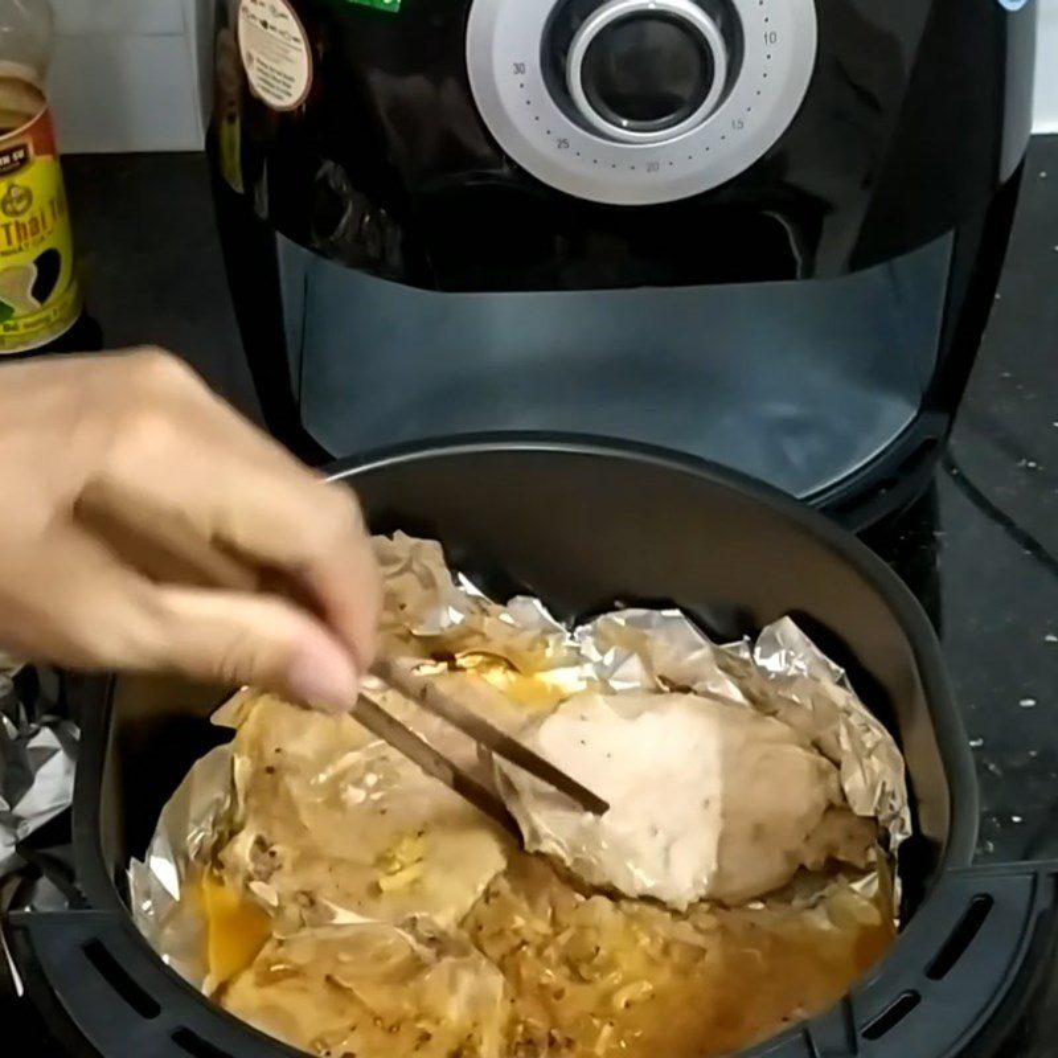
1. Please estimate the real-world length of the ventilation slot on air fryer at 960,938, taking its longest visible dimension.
0.025 m
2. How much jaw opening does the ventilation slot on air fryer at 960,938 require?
0.006 m
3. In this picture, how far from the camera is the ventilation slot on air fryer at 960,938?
0.692 m
